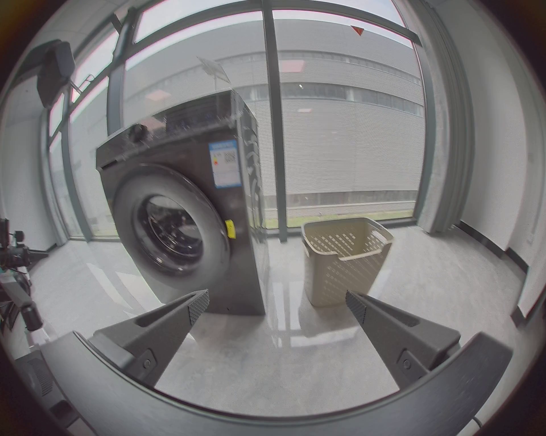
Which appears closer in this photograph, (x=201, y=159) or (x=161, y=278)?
(x=201, y=159)

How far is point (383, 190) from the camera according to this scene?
1.16 meters

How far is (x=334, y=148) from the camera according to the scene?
1.01 m

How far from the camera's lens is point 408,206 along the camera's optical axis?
121.5cm

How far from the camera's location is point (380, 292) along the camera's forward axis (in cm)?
62.9

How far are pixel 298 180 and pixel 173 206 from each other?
907 millimetres

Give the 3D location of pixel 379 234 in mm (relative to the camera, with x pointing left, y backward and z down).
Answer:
(-500, -606, 83)

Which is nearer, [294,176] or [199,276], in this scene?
[199,276]

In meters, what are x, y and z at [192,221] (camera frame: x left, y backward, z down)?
(0.246, -0.412, 0.012)

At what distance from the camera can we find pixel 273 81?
2.322ft

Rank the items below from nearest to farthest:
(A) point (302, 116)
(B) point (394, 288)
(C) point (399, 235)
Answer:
(B) point (394, 288), (A) point (302, 116), (C) point (399, 235)

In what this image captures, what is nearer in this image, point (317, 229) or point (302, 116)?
point (317, 229)

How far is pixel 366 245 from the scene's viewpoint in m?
0.70

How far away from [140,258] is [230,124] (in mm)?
637

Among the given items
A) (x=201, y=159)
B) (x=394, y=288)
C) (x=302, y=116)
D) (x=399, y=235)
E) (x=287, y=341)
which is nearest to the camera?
(x=201, y=159)

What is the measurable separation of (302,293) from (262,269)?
0.30 metres

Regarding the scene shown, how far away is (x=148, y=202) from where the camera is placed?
38.9 centimetres

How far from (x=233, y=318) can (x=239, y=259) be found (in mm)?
384

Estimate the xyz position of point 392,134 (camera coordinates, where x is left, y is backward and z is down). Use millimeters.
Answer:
(-996, -921, -701)

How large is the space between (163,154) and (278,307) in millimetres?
757

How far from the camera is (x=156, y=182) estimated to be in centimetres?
35.3

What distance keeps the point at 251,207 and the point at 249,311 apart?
48.3 centimetres

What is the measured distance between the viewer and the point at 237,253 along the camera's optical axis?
438mm
